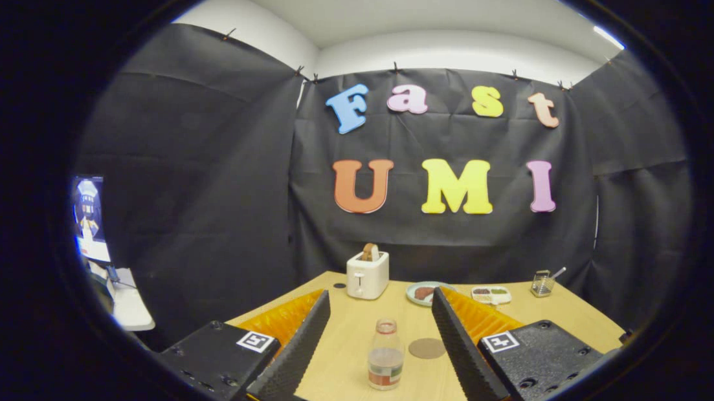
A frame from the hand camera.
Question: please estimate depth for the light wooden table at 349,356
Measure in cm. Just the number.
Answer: 37

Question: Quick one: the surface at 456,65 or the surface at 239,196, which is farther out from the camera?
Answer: surface at 456,65

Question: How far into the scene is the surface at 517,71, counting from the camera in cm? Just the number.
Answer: 92

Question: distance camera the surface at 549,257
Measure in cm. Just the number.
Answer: 72

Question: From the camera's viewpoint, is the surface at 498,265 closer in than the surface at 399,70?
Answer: yes

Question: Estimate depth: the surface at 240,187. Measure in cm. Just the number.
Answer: 92

